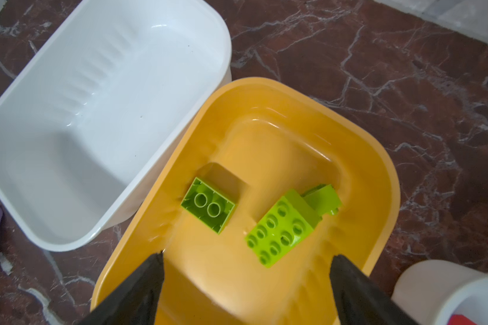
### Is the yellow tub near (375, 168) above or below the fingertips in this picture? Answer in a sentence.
In the picture, the yellow tub near (375, 168) is above the fingertips.

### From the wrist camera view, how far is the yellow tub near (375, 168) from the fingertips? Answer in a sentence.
The gap from the gripper tips to the yellow tub near (375, 168) is around 122 millimetres.

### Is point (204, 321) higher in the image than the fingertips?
No.

